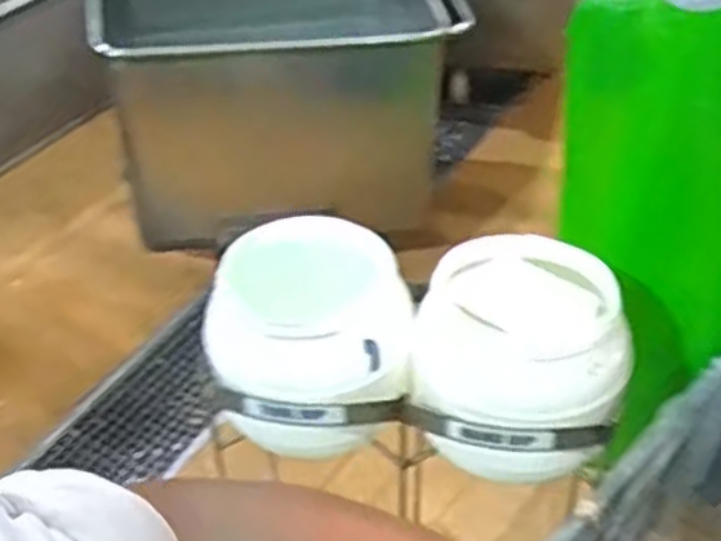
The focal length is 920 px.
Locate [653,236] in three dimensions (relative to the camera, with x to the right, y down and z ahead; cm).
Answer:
(43.9, -5.0, 136.5)

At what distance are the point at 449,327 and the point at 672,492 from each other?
49.6cm

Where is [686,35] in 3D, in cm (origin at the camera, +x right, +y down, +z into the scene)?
(42.3, -30.4, 118.1)

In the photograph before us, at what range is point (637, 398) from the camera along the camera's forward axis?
4.786 ft

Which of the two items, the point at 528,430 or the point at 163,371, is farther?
the point at 163,371

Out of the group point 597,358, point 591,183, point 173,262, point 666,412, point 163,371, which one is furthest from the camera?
point 173,262

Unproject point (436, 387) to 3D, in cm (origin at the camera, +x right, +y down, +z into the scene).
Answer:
(9.6, 14.8, 114.6)

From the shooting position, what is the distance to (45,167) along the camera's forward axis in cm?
270.2

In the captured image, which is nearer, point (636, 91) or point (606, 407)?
point (606, 407)

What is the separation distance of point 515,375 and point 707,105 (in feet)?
1.488

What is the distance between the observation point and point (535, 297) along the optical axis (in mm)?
1157

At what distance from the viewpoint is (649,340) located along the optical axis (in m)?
1.429

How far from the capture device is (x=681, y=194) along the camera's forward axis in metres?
1.299

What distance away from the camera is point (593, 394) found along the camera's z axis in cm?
110.8

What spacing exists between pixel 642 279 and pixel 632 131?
234 mm

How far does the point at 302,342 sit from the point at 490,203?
152.1cm

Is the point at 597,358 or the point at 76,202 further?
the point at 76,202

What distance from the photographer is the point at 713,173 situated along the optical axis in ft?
4.117

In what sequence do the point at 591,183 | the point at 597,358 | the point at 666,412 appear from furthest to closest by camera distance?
the point at 591,183
the point at 666,412
the point at 597,358

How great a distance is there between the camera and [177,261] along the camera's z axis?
2.390 metres

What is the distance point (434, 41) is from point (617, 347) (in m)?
1.044

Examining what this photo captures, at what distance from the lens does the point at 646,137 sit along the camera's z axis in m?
1.300

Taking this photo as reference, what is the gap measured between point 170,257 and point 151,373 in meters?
0.418
